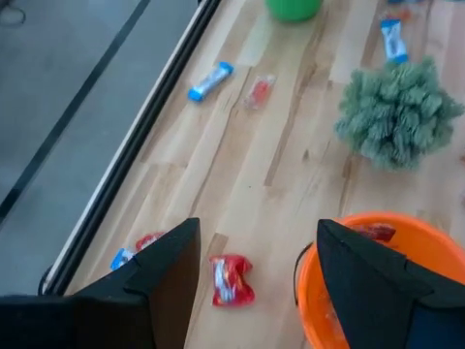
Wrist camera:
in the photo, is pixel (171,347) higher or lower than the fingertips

lower

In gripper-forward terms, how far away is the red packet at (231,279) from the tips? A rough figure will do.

25 cm

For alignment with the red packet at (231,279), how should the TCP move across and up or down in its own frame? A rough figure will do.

1 cm left / 21 cm down

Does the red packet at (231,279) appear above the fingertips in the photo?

no

